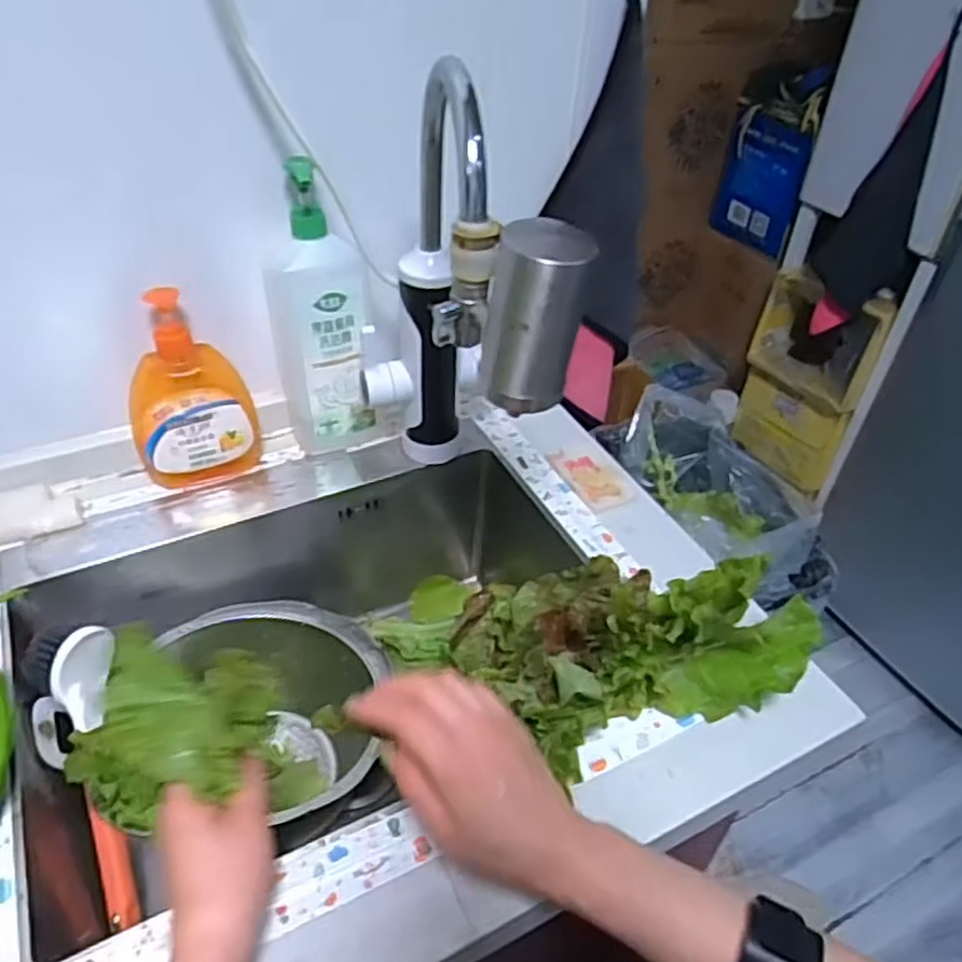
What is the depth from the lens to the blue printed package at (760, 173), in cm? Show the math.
Opposite edges: (782, 118), (743, 244)
Physical span across the view ≈ 24.9 cm
Apparent span = √((782 − 743)² + (244 − 118)²) = 132 px
Focal length ≈ 750 px
Depth = focal length × physical span ÷ apparent span = 750 × 24.9 ÷ 132 = 141.5 cm
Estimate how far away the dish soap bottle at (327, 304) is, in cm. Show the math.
Opposite edges: (297, 154), (338, 451)
Physical span across the view ≈ 27.4 cm
Apparent span = √((338 − 297)² + (451 − 154)²) = 300 px
Depth = focal length × physical span ÷ apparent span = 750 × 27.4 ÷ 300 = 68.5 cm
